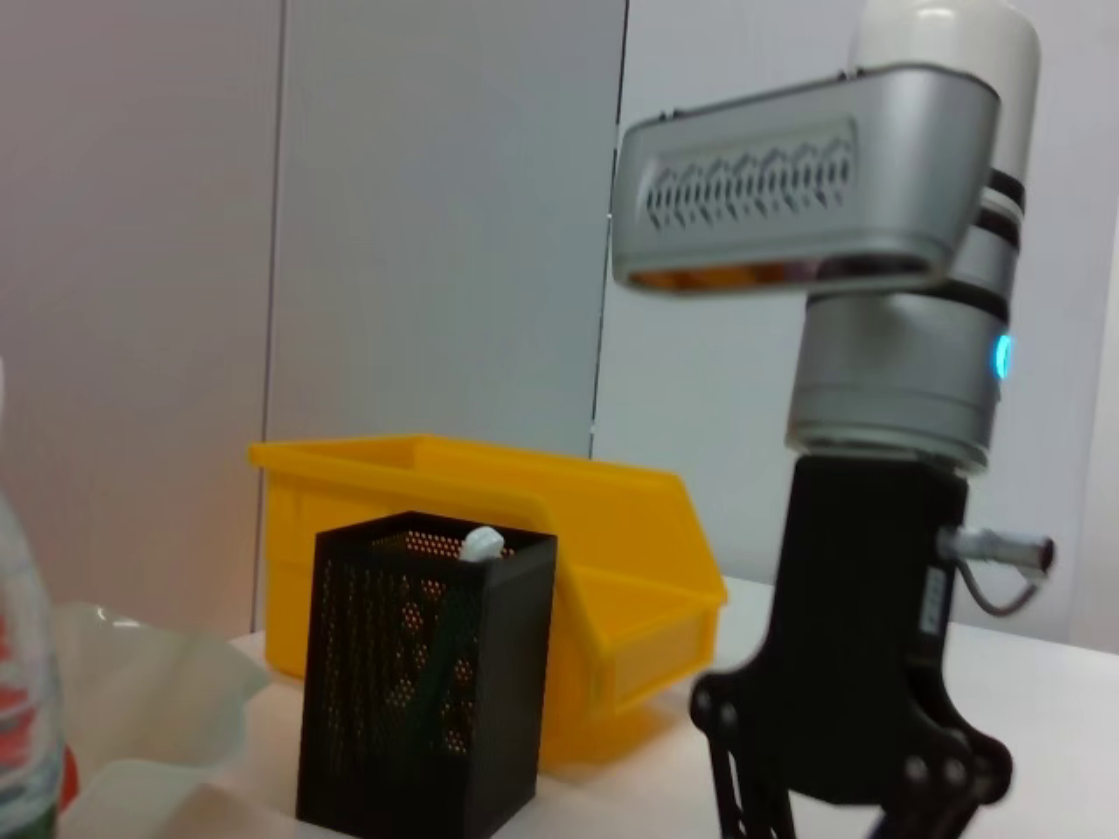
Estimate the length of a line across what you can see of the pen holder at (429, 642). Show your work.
Real span ≈ 9.5 cm
Opposite edges: (306, 669), (543, 687)
Span in pixels = √((543 - 306)² + (687 - 669)²) = 238 px
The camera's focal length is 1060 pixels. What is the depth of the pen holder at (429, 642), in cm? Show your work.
Depth = focal length × real span / span in pixels = 1060 × 9.5 / 238 = 42.3 cm
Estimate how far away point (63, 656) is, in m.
0.46
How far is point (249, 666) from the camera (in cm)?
41.3
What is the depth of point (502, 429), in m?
0.85
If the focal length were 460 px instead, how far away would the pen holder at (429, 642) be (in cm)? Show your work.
Depth = focal length × real span / span in pixels = 460 × 9.5 / 238 = 18.4 cm
